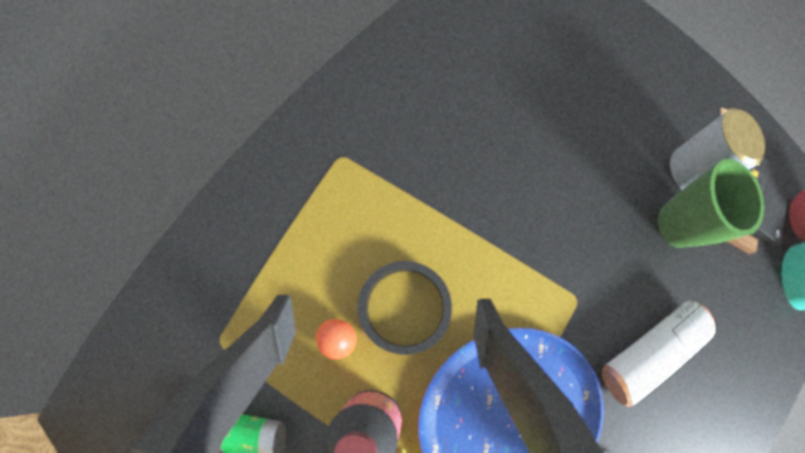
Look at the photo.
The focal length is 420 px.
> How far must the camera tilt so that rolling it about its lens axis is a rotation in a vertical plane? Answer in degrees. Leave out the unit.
77
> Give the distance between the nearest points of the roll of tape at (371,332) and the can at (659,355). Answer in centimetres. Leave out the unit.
17.2
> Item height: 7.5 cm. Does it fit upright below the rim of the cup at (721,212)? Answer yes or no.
Yes.
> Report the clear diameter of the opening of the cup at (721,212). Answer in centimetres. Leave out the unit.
6.8
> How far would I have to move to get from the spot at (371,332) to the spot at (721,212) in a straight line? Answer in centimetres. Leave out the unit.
41.0
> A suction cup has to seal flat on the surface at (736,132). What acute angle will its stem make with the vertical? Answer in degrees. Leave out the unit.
1
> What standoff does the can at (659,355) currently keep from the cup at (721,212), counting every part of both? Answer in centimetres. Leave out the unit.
6.1
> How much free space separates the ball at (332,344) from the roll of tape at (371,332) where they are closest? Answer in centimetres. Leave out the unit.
0.9
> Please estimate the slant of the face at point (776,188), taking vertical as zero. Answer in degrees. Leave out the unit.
90
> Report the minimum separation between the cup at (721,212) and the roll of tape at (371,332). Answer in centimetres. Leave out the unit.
26.1
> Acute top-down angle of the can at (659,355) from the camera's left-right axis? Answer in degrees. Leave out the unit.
29
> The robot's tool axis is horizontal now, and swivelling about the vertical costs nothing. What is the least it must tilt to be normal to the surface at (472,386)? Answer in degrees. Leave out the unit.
90
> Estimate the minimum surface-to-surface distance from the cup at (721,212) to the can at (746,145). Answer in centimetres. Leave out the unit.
0.6
